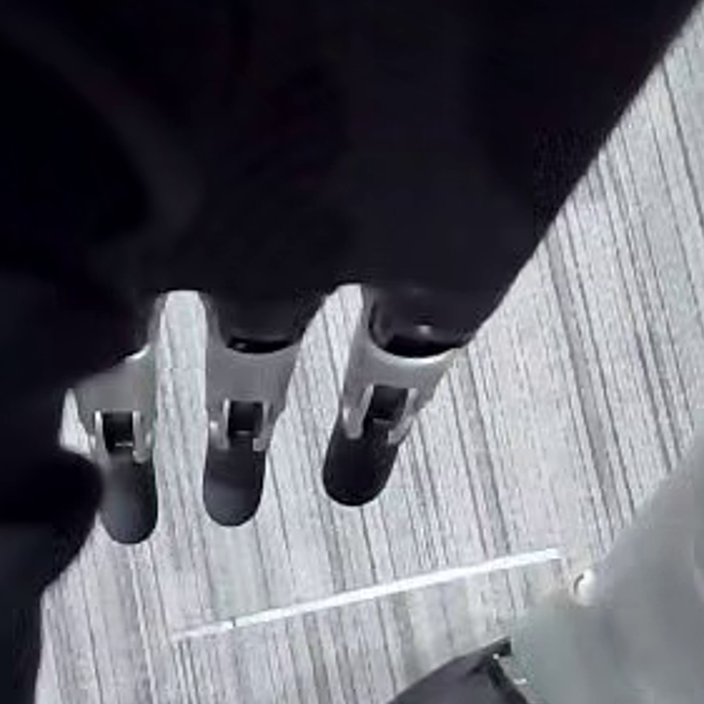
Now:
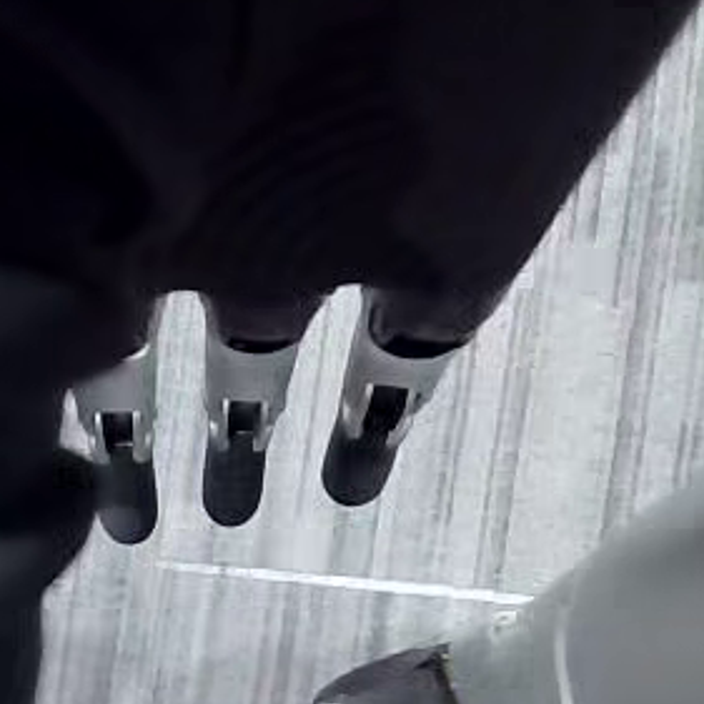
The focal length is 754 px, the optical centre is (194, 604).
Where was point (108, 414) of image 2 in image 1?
on the gripper
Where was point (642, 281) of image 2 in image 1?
hidden
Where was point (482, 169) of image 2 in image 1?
on the gripper
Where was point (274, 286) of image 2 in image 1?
on the gripper
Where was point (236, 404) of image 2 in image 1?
on the gripper
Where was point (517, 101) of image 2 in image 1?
on the gripper
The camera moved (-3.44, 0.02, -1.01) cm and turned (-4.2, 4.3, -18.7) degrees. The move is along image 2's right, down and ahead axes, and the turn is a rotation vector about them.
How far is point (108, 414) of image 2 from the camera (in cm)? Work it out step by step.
In image 1: it moves with the camera, so can't triangulate
Estimated depth ~ 15.9 cm
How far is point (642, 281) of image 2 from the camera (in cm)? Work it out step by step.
In image 1: hidden, so can't triangulate
Estimated depth ~ 55.4 cm
